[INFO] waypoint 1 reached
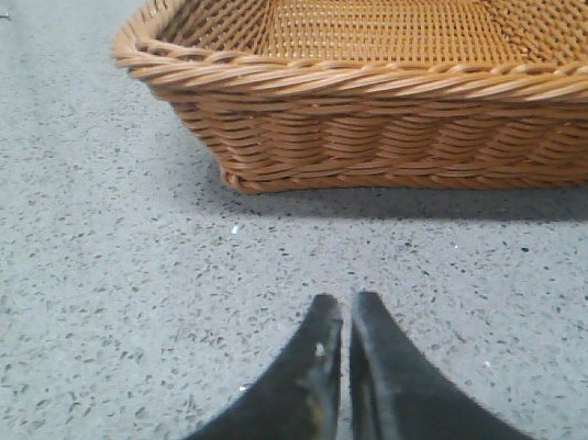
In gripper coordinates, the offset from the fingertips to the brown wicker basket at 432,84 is 3.0cm right, 4.7cm up and 8.0cm forward.
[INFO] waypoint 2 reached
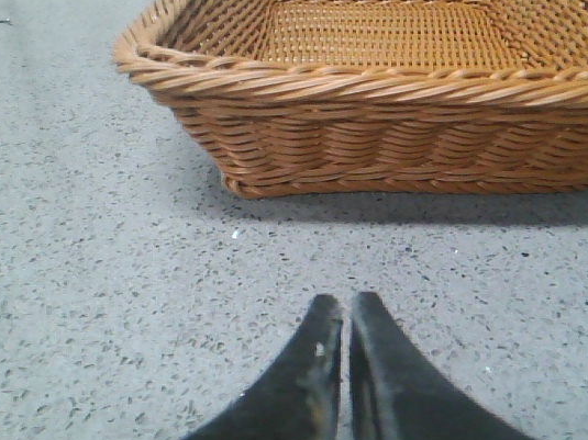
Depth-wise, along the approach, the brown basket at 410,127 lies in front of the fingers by 9.5cm.
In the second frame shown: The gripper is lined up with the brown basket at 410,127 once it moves 2.5cm right and 2.9cm up.
